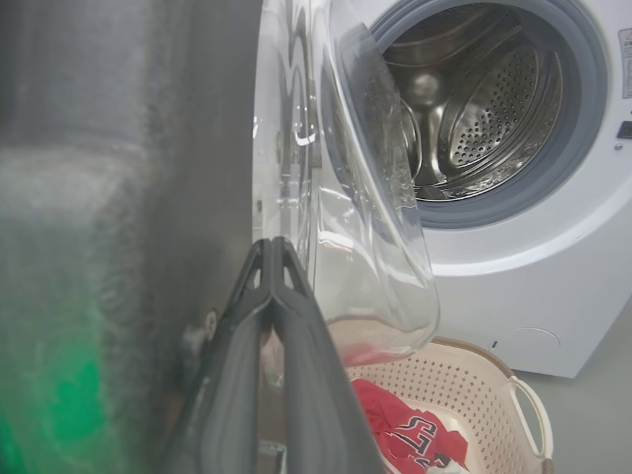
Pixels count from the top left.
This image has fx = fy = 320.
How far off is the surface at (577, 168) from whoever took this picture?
roughly 47.2 centimetres
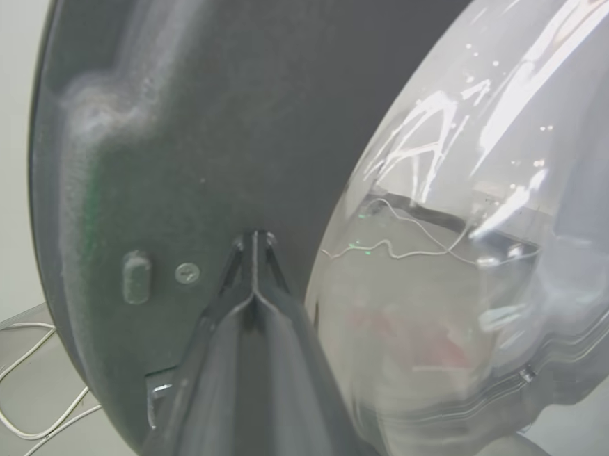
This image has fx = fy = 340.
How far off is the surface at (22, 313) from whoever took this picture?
roughly 70.2 centimetres
